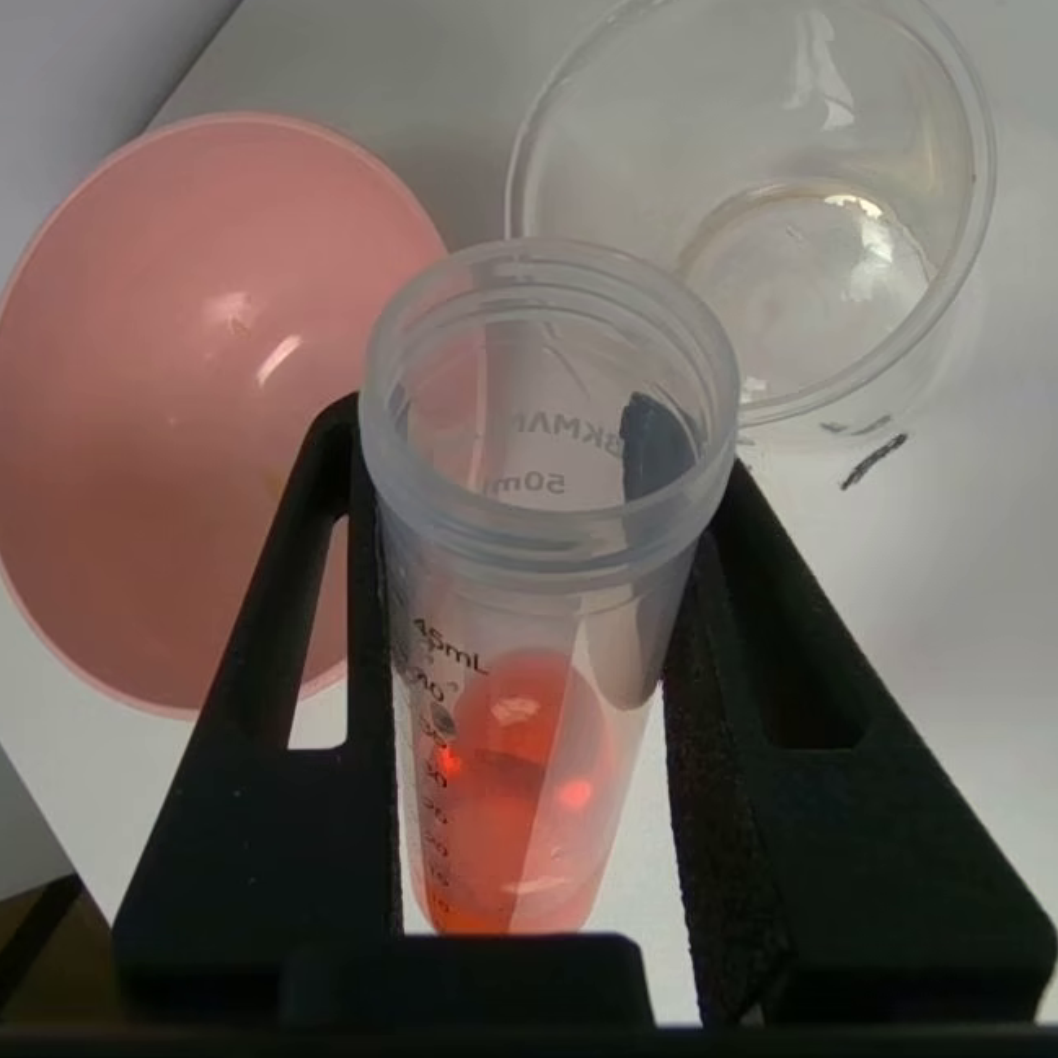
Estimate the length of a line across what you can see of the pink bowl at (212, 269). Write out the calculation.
Real span ~ 14.6 cm
Edge pixels: (34, 624), (304, 122)
Apparent span = sqrt((304 - 34)**2 + (624 - 122)**2) = 570 px
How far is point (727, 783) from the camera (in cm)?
7.9
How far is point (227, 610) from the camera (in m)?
0.306
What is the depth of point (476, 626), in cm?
9.8
